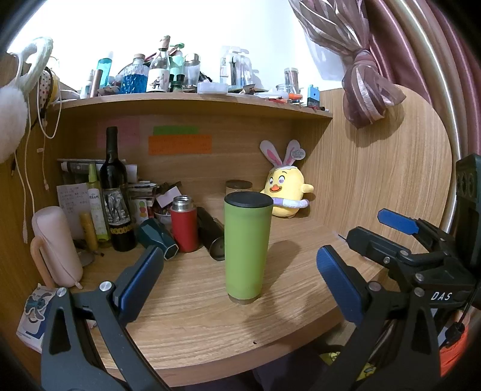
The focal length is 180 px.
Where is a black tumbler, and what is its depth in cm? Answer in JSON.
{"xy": [212, 233], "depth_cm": 40.1}
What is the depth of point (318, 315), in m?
0.238
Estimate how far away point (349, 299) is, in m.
0.065
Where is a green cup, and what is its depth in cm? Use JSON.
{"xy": [246, 247], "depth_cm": 23.8}
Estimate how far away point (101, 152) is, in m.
0.454
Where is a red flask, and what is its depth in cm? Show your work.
Position in the image: (184, 224)
Endpoints: (171, 224), (197, 222)
Apparent span = √((197 − 171)² + (224 − 222)²) = 26 px
Actual span ≈ 5.9 cm
Distance = focal length × actual span ÷ apparent span = 180 × 5.9 ÷ 26 = 40.8 cm
